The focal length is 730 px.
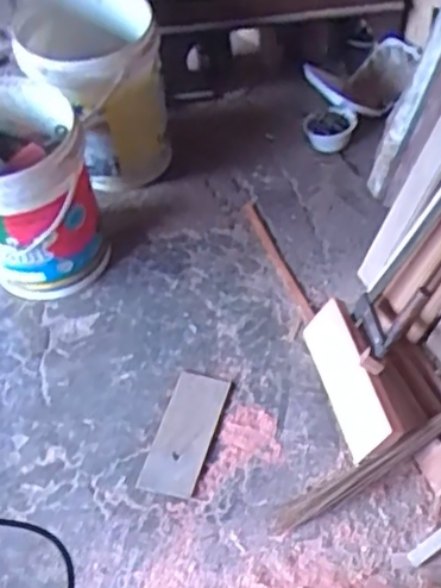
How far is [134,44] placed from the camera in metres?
1.778

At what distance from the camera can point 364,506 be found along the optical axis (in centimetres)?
133.8

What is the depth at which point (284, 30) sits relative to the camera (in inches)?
80.60

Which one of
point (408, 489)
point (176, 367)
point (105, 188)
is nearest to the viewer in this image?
point (408, 489)

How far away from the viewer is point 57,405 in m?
1.573

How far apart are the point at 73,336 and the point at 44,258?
0.171 m

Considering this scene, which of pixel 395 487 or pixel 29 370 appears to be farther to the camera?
pixel 29 370

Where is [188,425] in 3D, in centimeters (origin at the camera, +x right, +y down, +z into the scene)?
(-6.5, 27.8, 153.1)

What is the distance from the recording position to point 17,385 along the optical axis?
161.3 centimetres

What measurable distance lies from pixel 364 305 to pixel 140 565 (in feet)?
2.199

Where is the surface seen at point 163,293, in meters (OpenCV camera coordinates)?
(-0.124, 0.008, 1.738)

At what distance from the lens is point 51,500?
142.7 centimetres

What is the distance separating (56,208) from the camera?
1.603 meters

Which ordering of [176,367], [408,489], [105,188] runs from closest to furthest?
[408,489] < [176,367] < [105,188]

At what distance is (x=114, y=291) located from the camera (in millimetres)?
1767

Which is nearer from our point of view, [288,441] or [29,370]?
[288,441]

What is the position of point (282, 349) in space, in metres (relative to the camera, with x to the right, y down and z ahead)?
(0.136, 0.124, 1.596)

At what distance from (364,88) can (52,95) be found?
3.043ft

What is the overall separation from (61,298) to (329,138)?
2.616ft

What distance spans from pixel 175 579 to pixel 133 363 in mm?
506

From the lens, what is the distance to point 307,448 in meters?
1.436

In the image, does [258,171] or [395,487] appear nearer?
[395,487]

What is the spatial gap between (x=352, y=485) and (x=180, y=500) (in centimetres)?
33.7
